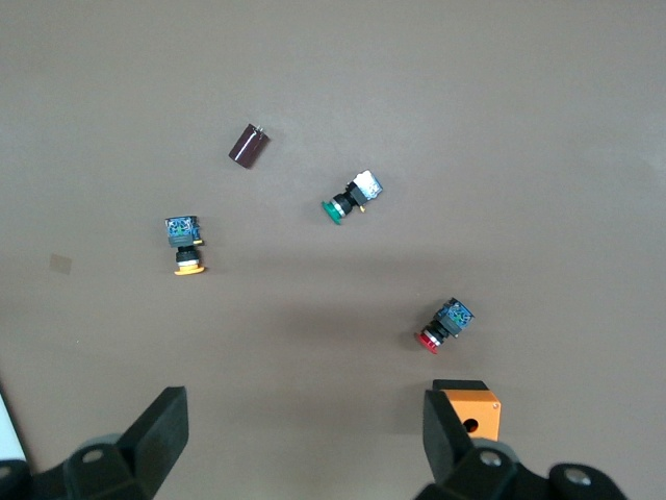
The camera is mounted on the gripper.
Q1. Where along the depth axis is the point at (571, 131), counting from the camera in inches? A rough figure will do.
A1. 21 inches.

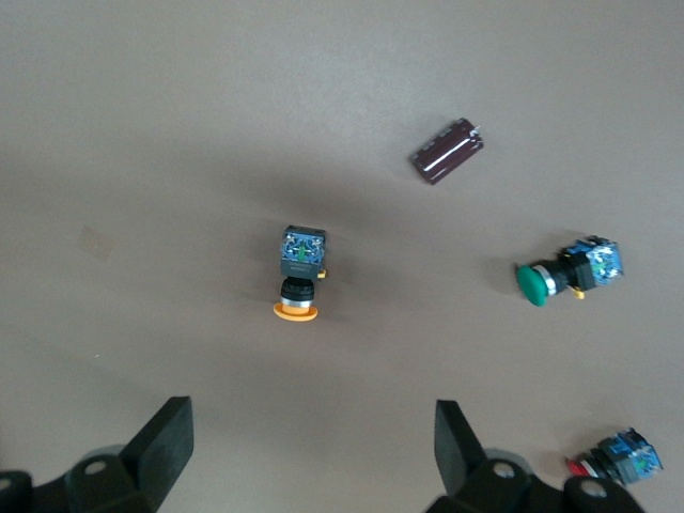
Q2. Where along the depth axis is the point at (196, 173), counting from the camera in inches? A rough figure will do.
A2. 14 inches.

